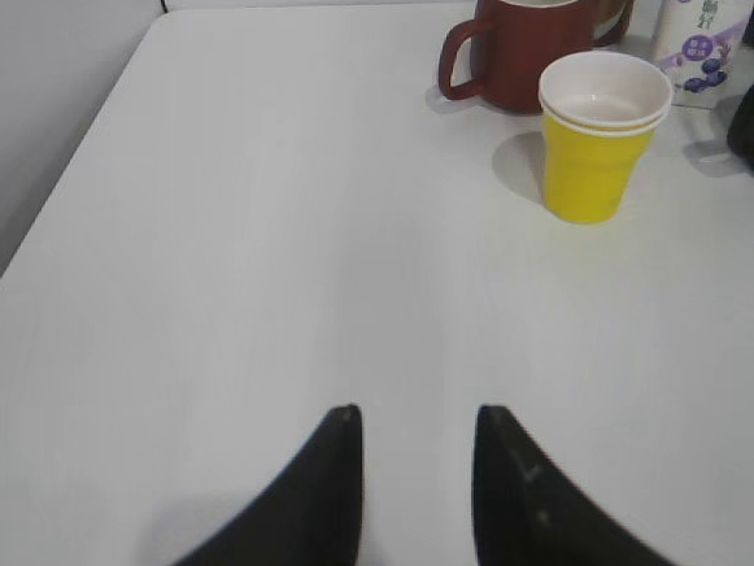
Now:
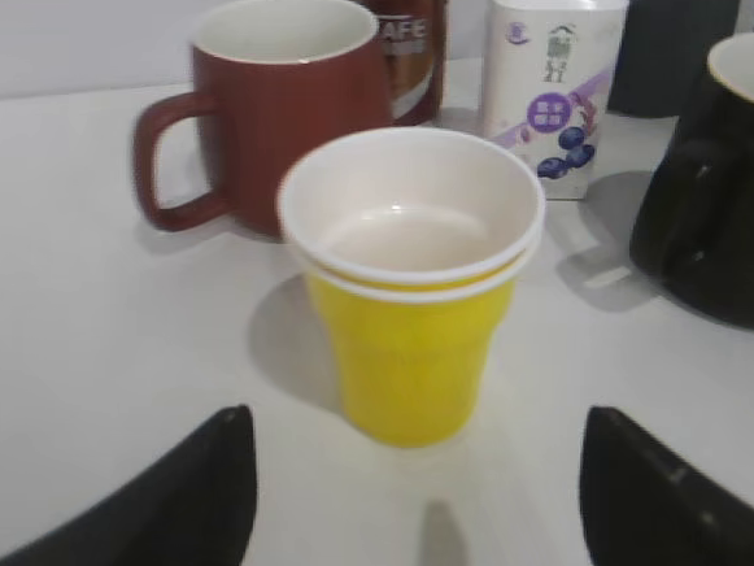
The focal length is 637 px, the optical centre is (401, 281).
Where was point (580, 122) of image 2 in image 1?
[718, 56]
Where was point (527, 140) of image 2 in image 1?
[680, 64]
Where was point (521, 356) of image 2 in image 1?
[647, 191]
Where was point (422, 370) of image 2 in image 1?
[593, 174]
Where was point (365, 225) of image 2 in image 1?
[574, 102]
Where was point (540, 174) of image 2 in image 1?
[686, 88]
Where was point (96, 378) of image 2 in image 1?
[414, 172]
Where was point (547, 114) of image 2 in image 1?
[696, 49]
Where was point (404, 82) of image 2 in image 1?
[603, 15]
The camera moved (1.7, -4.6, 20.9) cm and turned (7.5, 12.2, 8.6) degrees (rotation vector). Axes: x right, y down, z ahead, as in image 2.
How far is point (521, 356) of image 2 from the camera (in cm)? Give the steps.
In image 1: (647, 191)
Lens distortion: small
Without the rotation = (647, 191) rotated by (-7.5, -12.2, -8.6) degrees = (490, 254)
Parallax in y = 254 - 356 = -102 px
Pixels from centre = 254 - 281 = -27 px
Depth = (focal length * move down - pixels from centre * move ahead) / parallax = (637 * (-4.6) - (-27) * 20.9) / (-102) = (-2930.2 - (-564.3)) / (-102) = -2365.9 / (-102) = 23.2 cm
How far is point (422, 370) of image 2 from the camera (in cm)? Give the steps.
In image 1: (593, 174)
Lens distortion: small
Without the rotation = (593, 174) rotated by (-7.5, -12.2, -8.6) degrees = (440, 245)
Parallax in y = 245 - 370 = -125 px
Pixels from centre = 245 - 281 = -36 px
Depth = (focal length * move down - pixels from centre * move ahead) / parallax = (637 * (-4.6) - (-36) * 20.9) / (-125) = (-2930.2 - (-752.4)) / (-125) = -2177.8 / (-125) = 17.4 cm
